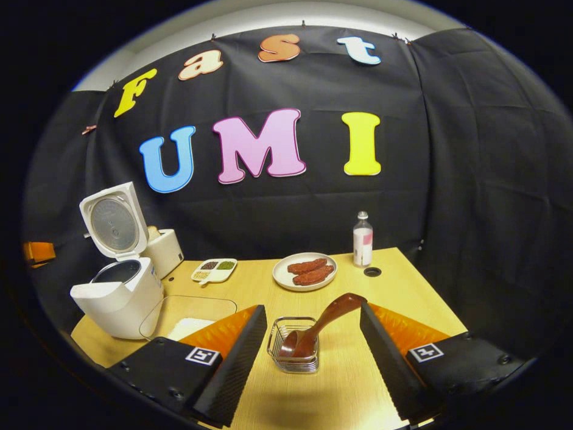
(1) In this picture, how far from the camera is pixel (278, 346)? Report lengths in centimeters.
Solution: 26.0
(2) What is the depth value of the light wooden table at pixel (395, 283)? Report lengths in centimeters.
Solution: 43.9
(3) Could you work out the distance between pixel (295, 256) and the light wooden table at pixel (395, 283)? Report lengths in centimeters.
Solution: 34.7
(4) Check whether the distance from the camera to pixel (184, 219) exceeds 110 cm.
Solution: No.
(5) how far away is pixel (295, 256) from the camera in this shot
Report lengths in centimeters.
Solution: 66.5
